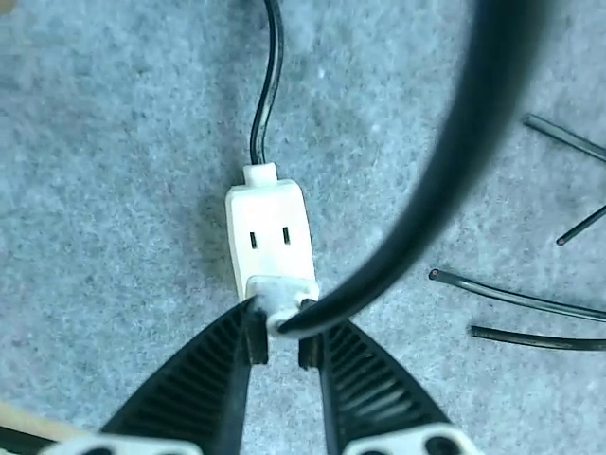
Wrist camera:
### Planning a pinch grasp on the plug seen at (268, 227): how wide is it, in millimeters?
29 mm.

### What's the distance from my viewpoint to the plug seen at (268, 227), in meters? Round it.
0.15 m.

